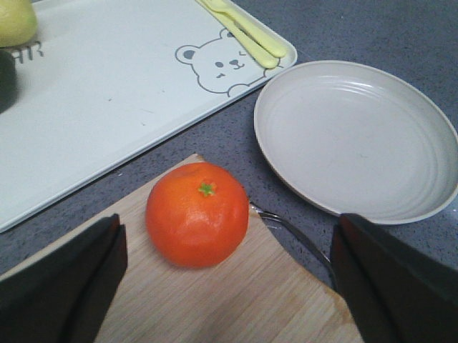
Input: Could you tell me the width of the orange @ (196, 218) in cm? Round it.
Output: The orange @ (196, 218): about 7 centimetres.
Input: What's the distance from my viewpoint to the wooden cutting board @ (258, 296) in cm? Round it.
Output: 24 centimetres, roughly.
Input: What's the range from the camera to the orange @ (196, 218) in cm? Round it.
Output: Around 22 centimetres.
